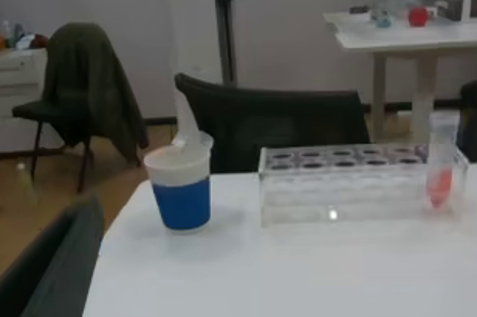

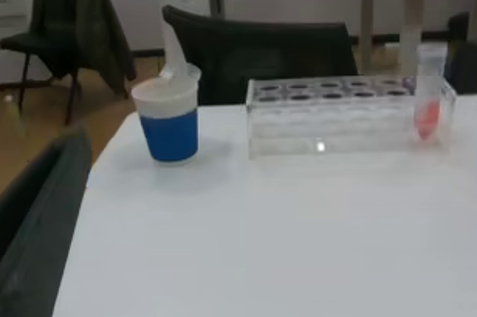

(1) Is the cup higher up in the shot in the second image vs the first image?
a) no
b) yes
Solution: b
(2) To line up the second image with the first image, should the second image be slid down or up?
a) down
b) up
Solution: a
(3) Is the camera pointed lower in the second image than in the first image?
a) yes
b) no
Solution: a
